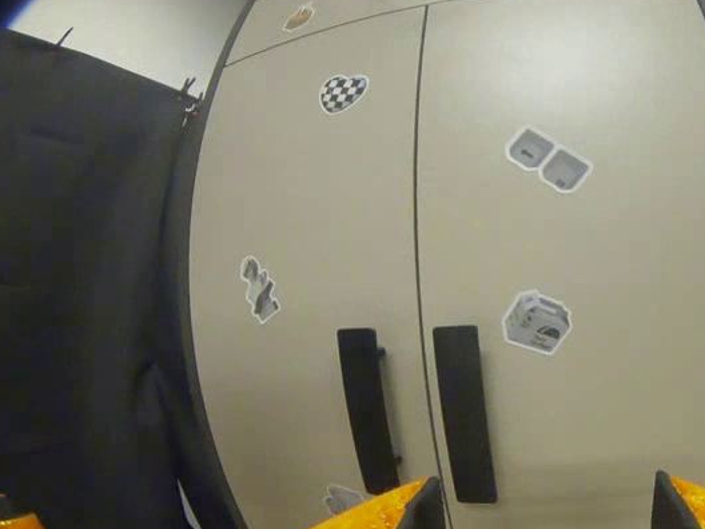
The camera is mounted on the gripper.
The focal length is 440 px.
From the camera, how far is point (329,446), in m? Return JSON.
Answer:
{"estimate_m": 0.364}
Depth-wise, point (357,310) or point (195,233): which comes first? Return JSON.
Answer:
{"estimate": "point (357,310)"}
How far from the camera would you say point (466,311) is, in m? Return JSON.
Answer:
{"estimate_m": 0.293}
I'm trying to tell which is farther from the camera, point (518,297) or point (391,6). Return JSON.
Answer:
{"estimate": "point (391,6)"}
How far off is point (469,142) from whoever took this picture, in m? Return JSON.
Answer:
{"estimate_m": 0.306}
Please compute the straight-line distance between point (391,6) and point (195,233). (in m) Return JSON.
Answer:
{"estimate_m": 0.329}
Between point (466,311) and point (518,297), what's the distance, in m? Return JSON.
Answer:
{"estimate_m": 0.039}
